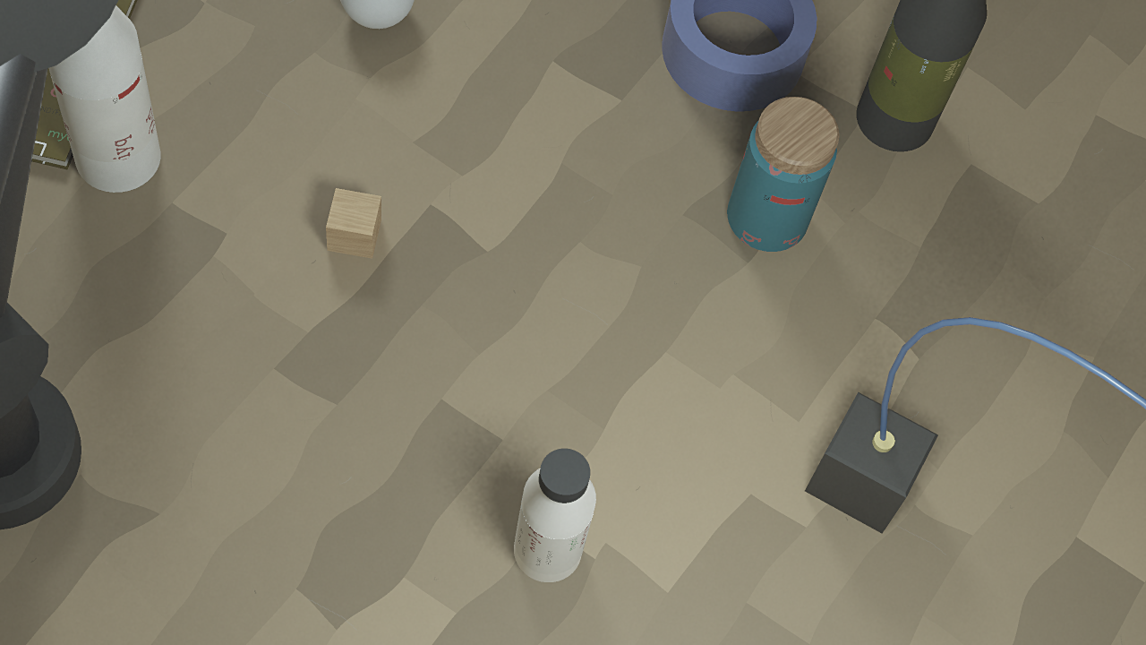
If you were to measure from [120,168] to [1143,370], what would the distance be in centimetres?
73.6

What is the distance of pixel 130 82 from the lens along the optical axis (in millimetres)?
1200

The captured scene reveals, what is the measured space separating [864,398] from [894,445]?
1.48 inches

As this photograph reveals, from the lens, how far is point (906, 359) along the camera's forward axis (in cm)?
129.3

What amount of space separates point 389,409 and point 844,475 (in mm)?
307

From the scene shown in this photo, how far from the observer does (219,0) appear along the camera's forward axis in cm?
138.1

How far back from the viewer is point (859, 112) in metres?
1.38

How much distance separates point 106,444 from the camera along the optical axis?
3.965ft

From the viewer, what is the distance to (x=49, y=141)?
1.30m

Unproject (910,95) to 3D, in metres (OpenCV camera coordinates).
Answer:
(0.241, -0.162, 1.310)

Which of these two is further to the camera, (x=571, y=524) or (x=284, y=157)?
(x=284, y=157)

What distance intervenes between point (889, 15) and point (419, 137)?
0.39 metres

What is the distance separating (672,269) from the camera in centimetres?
130.9

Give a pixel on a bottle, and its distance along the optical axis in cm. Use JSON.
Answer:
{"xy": [555, 517], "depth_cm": 110.2}

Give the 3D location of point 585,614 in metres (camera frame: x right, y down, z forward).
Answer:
(0.008, 0.189, 1.185)

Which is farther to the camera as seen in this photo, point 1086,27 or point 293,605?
point 1086,27

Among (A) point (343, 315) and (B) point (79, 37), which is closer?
(B) point (79, 37)

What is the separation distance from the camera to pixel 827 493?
1221mm
